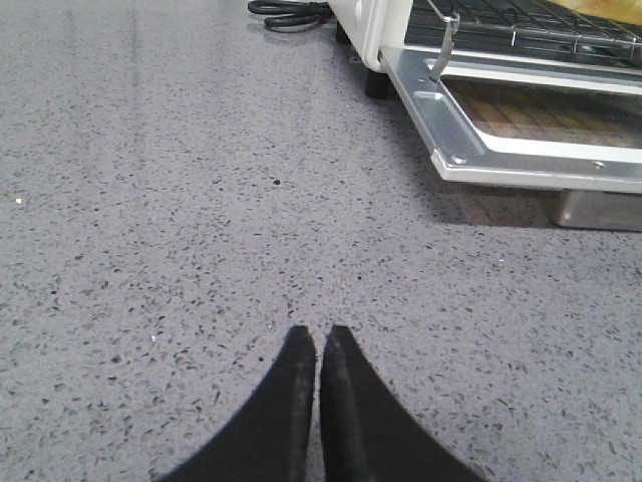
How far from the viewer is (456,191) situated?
27.6 cm

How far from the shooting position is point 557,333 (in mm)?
193

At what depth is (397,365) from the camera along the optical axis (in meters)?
0.170

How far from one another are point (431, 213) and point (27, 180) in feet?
0.635

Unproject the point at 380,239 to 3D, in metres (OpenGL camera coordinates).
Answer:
(0.027, -0.009, -0.229)

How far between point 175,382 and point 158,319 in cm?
2.7

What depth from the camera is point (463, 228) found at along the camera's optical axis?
0.245m

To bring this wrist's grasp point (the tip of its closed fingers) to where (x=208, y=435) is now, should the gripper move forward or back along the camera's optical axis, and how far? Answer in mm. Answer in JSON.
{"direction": "forward", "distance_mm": 25}

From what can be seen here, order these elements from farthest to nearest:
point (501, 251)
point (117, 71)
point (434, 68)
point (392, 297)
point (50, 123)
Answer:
point (117, 71)
point (434, 68)
point (50, 123)
point (501, 251)
point (392, 297)

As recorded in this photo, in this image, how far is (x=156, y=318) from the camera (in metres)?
0.173

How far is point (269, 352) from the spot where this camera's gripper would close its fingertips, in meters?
0.055

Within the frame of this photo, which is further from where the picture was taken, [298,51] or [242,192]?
[298,51]

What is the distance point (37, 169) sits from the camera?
9.38 inches

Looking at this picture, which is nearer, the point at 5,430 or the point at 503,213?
the point at 5,430

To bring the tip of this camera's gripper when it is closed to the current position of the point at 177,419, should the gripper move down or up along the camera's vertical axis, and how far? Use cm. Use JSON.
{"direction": "down", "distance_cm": 2.4}

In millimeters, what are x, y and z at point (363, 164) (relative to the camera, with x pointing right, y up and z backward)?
(25, 33, -288)

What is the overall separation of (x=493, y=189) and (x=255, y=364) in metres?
0.181

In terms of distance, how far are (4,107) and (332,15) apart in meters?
0.363

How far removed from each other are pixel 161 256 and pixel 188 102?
15.7 centimetres

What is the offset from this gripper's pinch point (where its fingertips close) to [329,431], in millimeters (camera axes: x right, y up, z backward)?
(2, -6, 24)

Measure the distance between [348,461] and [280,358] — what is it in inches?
1.26

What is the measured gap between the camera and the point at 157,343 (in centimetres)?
16.4

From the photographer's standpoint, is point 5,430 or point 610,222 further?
point 610,222

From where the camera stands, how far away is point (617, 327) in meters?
0.201

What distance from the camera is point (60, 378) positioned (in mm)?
150

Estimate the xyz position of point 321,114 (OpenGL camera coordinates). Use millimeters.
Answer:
(0, 73, -338)

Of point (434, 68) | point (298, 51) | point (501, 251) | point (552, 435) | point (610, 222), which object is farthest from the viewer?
point (298, 51)
